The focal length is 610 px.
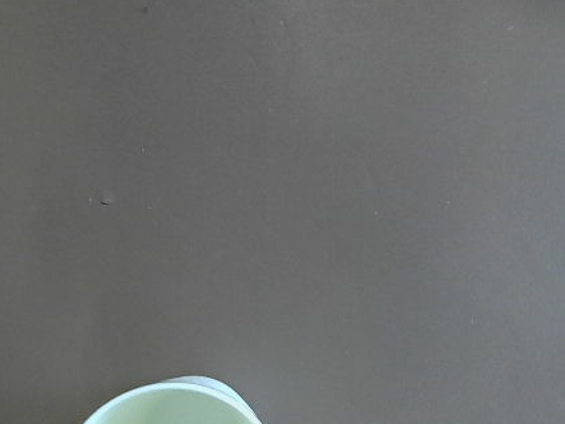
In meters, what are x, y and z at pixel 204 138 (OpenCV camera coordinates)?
(-0.037, -0.035, 0.293)

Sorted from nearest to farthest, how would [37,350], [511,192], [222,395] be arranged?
1. [222,395]
2. [37,350]
3. [511,192]

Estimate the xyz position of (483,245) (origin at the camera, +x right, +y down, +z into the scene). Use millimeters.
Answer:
(94, 16, 295)

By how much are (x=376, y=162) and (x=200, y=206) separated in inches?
3.41

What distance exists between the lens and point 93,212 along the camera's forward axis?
0.939 ft

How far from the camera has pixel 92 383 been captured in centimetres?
27.8

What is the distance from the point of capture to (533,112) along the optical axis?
30.4cm

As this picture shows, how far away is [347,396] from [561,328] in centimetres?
10.5

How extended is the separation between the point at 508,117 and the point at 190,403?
0.662ft

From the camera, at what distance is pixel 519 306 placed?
29.3cm

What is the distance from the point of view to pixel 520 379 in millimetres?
289

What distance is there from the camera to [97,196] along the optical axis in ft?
0.94

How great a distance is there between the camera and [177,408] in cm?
27.6

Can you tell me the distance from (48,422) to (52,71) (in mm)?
166

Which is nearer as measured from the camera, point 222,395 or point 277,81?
point 222,395

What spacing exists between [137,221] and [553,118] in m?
0.20

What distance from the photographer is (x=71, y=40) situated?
11.60 inches

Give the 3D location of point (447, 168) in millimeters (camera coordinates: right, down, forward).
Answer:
(78, -21, 298)

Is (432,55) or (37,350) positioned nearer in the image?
(37,350)

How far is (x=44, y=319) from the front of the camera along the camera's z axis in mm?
279

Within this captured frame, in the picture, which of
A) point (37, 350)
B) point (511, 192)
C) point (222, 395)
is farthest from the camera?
point (511, 192)

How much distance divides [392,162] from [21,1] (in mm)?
195
